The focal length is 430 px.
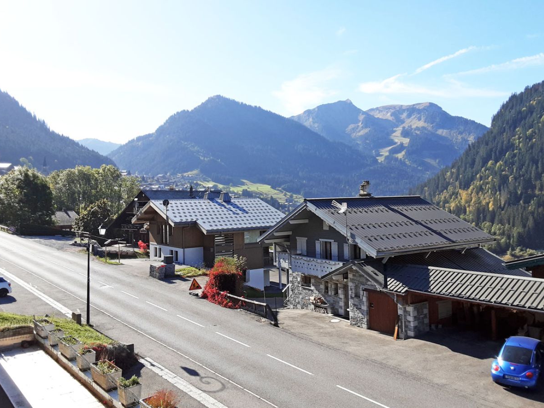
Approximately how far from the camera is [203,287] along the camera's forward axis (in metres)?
37.1

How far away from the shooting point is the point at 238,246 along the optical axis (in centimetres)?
4980

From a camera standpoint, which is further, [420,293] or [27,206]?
[27,206]

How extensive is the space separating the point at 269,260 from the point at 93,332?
1164 inches

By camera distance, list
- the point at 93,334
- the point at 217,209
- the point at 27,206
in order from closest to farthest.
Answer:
the point at 93,334, the point at 217,209, the point at 27,206

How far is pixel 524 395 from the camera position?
16.6 metres

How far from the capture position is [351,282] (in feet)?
93.2

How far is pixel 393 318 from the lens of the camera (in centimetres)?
2554

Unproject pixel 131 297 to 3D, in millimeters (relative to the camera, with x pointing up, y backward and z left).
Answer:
(-7379, -34307, 11101)

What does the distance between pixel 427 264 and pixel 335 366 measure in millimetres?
11156

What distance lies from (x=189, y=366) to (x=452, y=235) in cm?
2076

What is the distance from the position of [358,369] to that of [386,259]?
8.44 metres

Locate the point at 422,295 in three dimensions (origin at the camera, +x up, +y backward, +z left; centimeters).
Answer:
(-514, -2430, -848)

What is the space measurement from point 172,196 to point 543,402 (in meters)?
61.4

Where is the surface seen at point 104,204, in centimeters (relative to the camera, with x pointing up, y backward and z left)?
(-6, -7547, 2914)

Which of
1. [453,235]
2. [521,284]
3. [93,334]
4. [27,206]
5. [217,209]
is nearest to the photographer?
[521,284]

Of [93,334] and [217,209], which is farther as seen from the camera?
[217,209]

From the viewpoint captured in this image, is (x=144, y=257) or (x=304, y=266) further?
(x=144, y=257)

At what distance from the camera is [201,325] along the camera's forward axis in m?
27.2

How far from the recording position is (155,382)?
61.6ft

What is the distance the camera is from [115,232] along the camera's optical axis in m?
72.4

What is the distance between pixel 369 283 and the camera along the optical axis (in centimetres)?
2689

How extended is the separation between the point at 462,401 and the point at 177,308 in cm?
2027
